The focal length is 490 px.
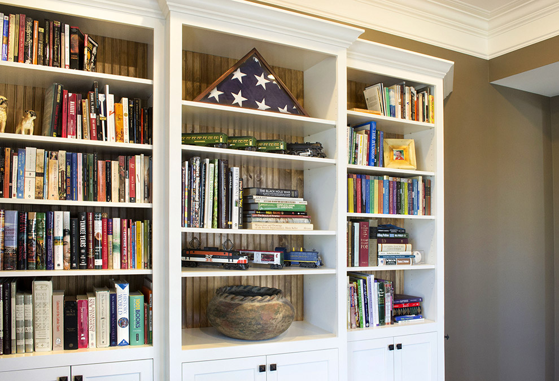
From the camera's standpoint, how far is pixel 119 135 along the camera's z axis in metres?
2.16

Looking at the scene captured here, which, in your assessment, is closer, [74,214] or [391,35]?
[74,214]

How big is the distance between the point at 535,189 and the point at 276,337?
8.43ft

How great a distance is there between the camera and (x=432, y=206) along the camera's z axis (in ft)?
9.60

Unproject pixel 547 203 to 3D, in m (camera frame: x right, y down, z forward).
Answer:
(2.12, 0.10, 3.87)

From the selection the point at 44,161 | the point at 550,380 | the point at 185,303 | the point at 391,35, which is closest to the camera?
the point at 44,161

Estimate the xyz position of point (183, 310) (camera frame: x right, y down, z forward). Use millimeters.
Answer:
(-484, 605, 2471)

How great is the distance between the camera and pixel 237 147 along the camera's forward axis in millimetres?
2373

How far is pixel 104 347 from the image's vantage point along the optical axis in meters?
2.07

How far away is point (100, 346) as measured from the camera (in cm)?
207

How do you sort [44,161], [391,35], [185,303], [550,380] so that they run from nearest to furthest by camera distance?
[44,161] < [185,303] < [391,35] < [550,380]

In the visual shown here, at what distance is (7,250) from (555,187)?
150 inches

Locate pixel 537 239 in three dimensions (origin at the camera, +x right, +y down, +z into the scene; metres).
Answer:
(2.00, 0.38, 3.80)

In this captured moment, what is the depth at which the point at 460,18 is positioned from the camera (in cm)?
340

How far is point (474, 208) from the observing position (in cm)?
348

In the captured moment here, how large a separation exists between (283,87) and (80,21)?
98cm

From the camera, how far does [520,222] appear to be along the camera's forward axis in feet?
12.2

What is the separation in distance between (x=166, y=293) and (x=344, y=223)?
959mm

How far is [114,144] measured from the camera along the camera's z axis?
2092 mm

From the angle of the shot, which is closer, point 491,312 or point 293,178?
point 293,178

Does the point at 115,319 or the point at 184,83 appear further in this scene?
the point at 184,83

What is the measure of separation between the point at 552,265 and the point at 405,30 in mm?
2207

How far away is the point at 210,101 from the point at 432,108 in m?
1.39
